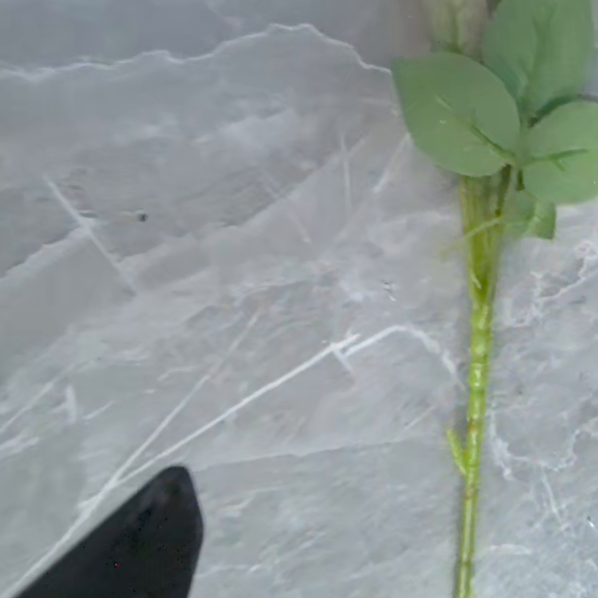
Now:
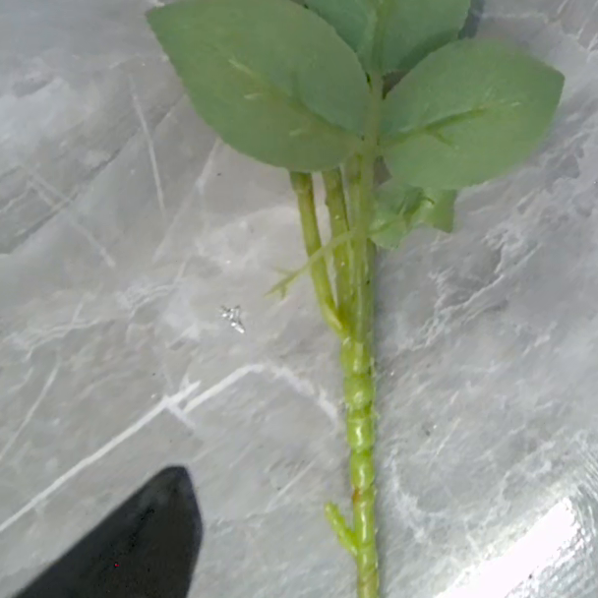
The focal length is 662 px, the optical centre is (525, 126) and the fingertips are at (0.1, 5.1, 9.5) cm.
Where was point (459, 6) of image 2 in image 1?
[578, 80]
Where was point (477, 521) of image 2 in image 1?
[551, 467]
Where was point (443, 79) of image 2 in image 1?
[565, 124]
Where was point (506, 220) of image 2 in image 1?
[588, 238]
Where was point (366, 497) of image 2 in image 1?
[477, 429]
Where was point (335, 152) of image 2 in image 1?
[493, 163]
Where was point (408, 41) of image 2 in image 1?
[544, 98]
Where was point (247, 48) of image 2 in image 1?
[446, 90]
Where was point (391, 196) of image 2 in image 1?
[520, 203]
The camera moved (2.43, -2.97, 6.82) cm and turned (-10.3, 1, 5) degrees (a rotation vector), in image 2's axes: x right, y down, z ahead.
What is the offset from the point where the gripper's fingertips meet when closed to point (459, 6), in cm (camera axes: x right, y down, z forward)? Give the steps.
Same point in image 1: (578, 80)
Lens distortion: small
Without the rotation = (578, 80) rotated by (10.3, -1, -5) degrees = (558, -46)
Shift in x = 558 - 459 = 99 px
Pixels from centre = 558 - 525 = 33 px
Depth = (focal length * move right - pixels from centre * move ahead) / shift = (662 * 2.43 - 33 * 6.82) / 99 = (1608.66 - 225.06) / 99 = 1383.6 / 99 = 14.0 cm
Right of the camera ~ -1.4 cm
Down from the camera ~ -2.3 cm
Offset = (right, down, depth) - fingertips = (-1.4, -2.3, 14.0) - (0.1, 5.1, 9.5) = (-1.5, -7.4, 4.5) cm
Would the fingertips close on that exact spot? no
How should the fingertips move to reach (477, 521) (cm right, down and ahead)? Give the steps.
Same point in image 1: (551, 467)
Lens distortion: small
Without the rotation = (551, 467) rotated by (10.3, -1, -5) degrees = (561, 325)
Shift in y = 325 - 521 = -196 px
Pixels from centre = 325 - 126 = 199 px
Depth = (focal length * move down - pixels from centre * move ahead) / shift = (662 * (-2.97) - 199 * 6.82) / (-196) = (-1966.14 - 1357.18) / (-196) = -3323.32 / (-196) = 17.0 cm
Right of the camera ~ -1.2 cm
Down from the camera ~ 9.5 cm
Offset = (right, down, depth) - fingertips = (-1.2, 9.5, 17.0) - (0.1, 5.1, 9.5) = (-1.3, 4.4, 7.5) cm
Would the fingertips close on that exact spot? no
